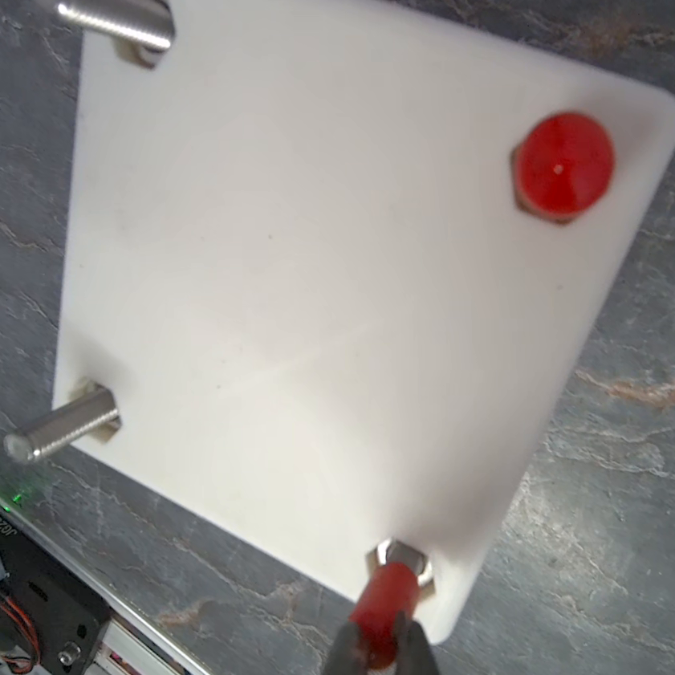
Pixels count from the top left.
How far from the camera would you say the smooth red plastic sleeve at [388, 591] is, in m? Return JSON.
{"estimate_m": 0.103}

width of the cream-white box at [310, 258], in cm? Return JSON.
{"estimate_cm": 10.6}

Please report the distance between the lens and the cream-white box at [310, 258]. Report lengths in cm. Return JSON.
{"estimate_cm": 10.1}

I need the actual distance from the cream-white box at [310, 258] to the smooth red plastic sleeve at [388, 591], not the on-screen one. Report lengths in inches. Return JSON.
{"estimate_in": 2.4}

